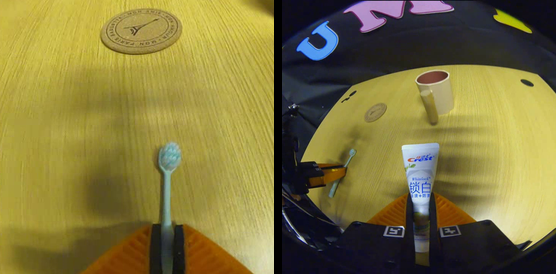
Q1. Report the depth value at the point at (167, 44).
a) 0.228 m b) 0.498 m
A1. a

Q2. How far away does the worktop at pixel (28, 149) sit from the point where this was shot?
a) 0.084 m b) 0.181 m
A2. b

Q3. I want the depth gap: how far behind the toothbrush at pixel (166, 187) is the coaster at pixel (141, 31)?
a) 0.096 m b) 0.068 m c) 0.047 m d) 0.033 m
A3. a

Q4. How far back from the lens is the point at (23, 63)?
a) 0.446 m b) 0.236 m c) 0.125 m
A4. b

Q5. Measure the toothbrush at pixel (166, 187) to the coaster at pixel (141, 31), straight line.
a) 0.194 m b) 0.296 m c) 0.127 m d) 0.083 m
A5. a

